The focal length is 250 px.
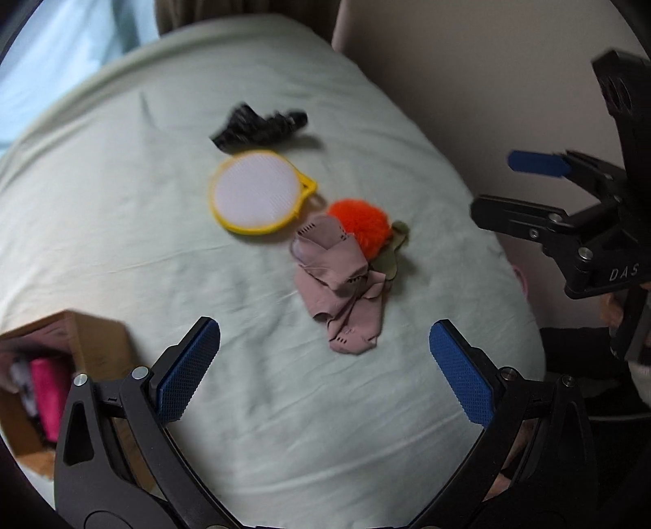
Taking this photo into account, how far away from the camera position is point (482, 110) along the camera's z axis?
33.8 centimetres

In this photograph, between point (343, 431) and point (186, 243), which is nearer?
point (343, 431)

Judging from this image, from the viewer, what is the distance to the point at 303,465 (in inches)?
7.22

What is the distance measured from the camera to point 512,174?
1.145ft

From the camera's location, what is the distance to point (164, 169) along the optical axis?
10.82 inches

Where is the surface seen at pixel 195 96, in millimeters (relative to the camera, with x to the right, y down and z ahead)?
(-222, -282, 330)

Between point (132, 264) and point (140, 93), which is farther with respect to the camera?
point (140, 93)

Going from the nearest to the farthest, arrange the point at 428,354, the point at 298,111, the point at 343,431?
the point at 343,431 < the point at 428,354 < the point at 298,111

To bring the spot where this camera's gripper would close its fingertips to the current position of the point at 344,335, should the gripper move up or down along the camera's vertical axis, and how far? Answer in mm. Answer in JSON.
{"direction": "down", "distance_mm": 41}

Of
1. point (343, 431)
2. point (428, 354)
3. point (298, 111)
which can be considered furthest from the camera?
point (298, 111)

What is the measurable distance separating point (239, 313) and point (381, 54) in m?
0.654

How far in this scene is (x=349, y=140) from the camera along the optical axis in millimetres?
335

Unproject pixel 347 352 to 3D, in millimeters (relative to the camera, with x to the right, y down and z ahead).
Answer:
(25, 94, 234)

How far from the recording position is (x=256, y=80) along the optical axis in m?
0.364

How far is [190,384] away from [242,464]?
0.189 metres

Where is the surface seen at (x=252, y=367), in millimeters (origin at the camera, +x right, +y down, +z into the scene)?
(-67, 105, 217)

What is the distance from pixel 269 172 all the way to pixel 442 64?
43.1 centimetres

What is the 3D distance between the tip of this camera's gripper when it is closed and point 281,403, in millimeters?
136

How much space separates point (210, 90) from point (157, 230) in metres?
0.279

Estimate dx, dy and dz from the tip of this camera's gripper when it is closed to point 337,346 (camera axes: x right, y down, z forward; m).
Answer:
(0.016, 0.053, 0.102)

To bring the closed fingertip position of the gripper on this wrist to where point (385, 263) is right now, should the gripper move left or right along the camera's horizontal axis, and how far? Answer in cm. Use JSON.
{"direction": "right", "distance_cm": 6.6}

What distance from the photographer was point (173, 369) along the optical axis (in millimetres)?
67

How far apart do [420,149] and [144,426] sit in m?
0.430

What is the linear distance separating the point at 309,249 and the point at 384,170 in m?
0.181

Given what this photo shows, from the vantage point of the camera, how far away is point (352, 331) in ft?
0.774

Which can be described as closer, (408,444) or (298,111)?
(408,444)

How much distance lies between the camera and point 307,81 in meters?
0.379
